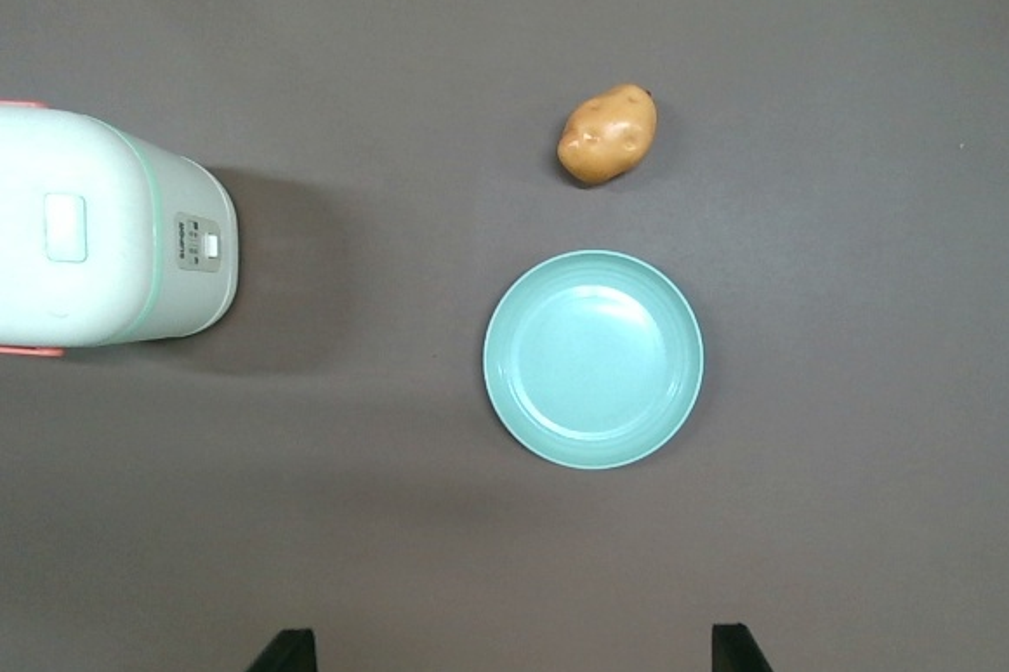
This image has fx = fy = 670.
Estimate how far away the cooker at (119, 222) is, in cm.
47.0
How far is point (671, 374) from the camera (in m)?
0.616
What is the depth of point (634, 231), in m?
0.614
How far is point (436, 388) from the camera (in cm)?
63.4
